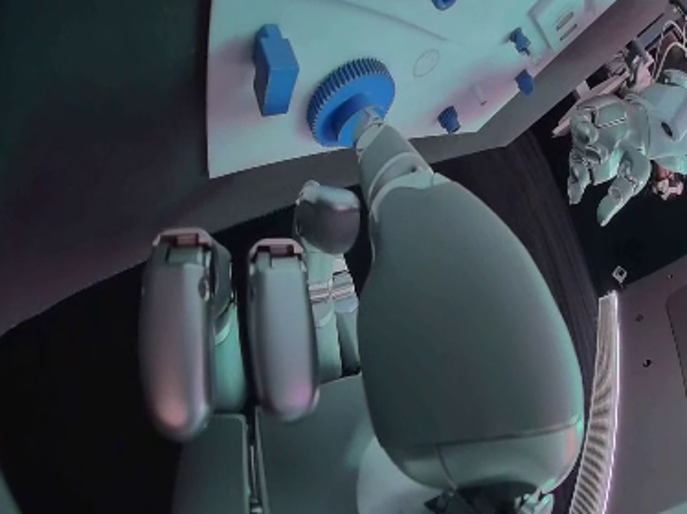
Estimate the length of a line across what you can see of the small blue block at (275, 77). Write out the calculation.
Real span ≈ 3.1 cm
Edge pixels: (273, 24), (278, 114)
Apparent span = √((278 - 273)² + (114 - 24)²) = 90 px
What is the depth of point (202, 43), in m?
0.08
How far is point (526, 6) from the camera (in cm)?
14.6
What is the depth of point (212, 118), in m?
0.10
